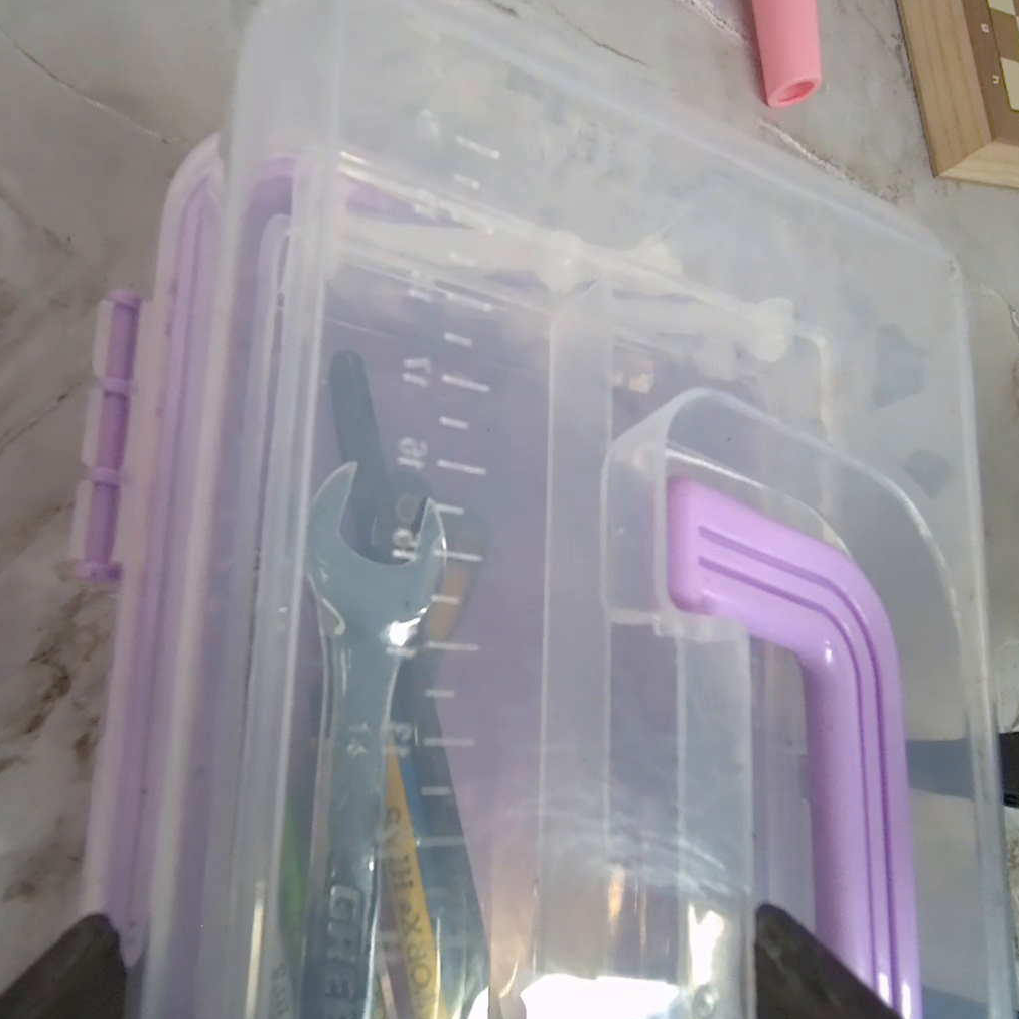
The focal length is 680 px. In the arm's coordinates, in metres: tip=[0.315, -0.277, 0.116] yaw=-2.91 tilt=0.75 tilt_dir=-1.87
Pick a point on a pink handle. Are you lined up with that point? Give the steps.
Pink handle: pixel (798, 66)
Where the gripper would land if lowered straight down: (275, 819)
Offset right in the image ≈ 0.211 m
Offset up in the image ≈ 0.282 m
Image right, in the arm's axes = (cos(yaw), sin(yaw)) = (cos(-2.91), sin(-2.91)) = (-0.973, -0.230)
Image up, in the arm's axes = (-sin(yaw), cos(yaw)) = (0.230, -0.973)
Move = offset right × image right + offset up × image up = 0.211 × (-0.973, -0.230) + 0.282 × (0.230, -0.973) = (-0.140, -0.323) m
Goal = tip + move = (0.315, -0.277) + (-0.140, -0.323) = (0.175, -0.600) m
Distance to move = √((-0.140)² + (-0.323)²) = 0.352 m
Lined up (within 0.02 m)? 0.352 ≥ 0.02, so no
